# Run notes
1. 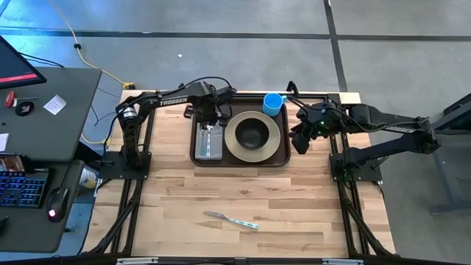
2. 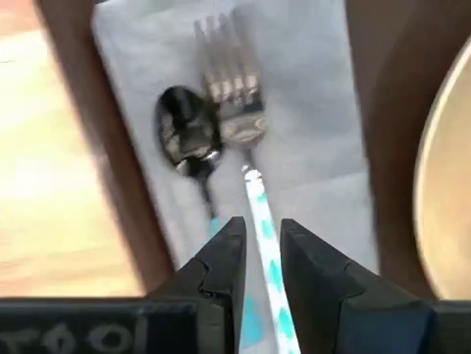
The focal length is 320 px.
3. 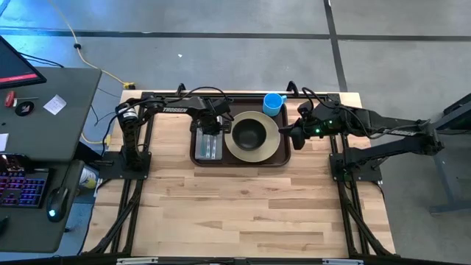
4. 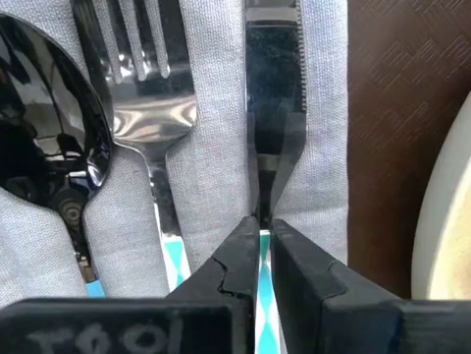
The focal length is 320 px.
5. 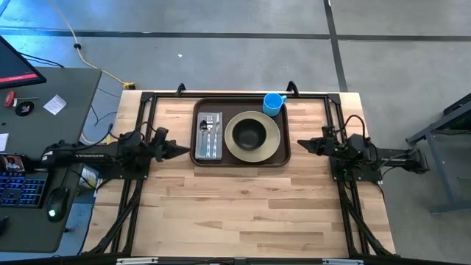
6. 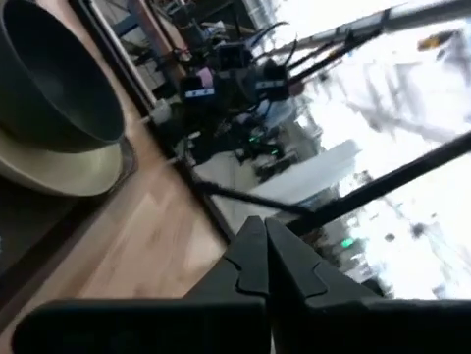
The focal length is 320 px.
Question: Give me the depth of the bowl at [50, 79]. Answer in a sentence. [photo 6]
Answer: Measured from the camera, the bowl at [50, 79] is 355 mm away.

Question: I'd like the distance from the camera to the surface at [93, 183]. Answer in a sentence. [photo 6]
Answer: The distance from the camera to the surface at [93, 183] comes out to 336 mm.

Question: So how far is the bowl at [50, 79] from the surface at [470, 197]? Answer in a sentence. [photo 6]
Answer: Measured in 3D, the distance from the bowl at [50, 79] to the surface at [470, 197] is 3957 mm.

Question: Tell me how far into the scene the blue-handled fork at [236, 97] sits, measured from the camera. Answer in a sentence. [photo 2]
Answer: The distance from the camera to the blue-handled fork at [236, 97] is 164 mm.

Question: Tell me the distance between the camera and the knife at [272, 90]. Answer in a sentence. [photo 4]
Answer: The distance from the camera to the knife at [272, 90] comes out to 92 mm.

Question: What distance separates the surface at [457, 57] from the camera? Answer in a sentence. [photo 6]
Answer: Looking through the camera, the surface at [457, 57] is about 2728 mm away.

